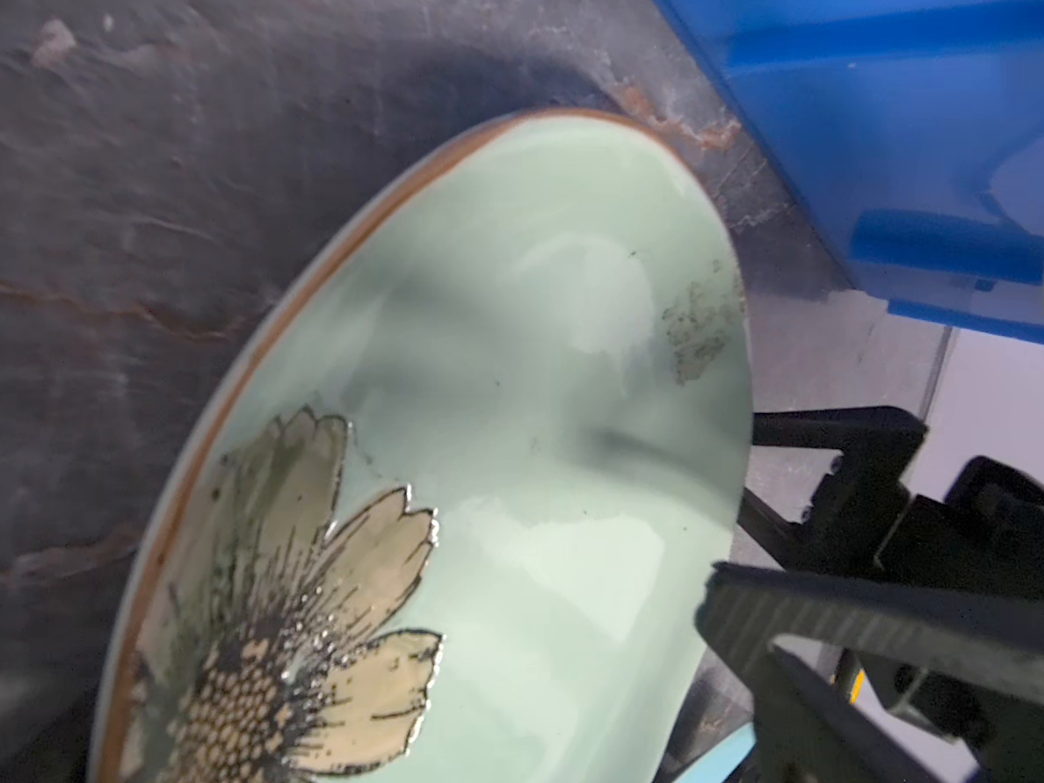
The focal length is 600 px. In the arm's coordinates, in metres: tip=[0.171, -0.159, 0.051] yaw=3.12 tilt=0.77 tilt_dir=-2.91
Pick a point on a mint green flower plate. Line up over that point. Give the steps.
Mint green flower plate: at (405, 647)
Going straight down, the gripper lands at: (355, 619)
Error right in the image ~ 0.014 m
Error up in the image ~ -0.016 m
Image right, in the arm's axes = (cos(yaw), sin(yaw)) = (cos(3.12), sin(3.12)) = (-1.000, 0.022)
Image up, in the arm's axes = (-sin(yaw), cos(yaw)) = (-0.022, -1.000)
Move = error right * image right + error up * image up = 0.014 * (-1.000, 0.022) + (-0.016) * (-0.022, -1.000) = (-0.014, 0.016) m
Goal = tip + move = (0.171, -0.159) + (-0.014, 0.016) = (0.157, -0.143) m
Length of the move = sqrt((-0.014)**2 + 0.016**2) = 0.021 m
Already lined up (within 0.02 m)? 0.021 >= 0.02, so no
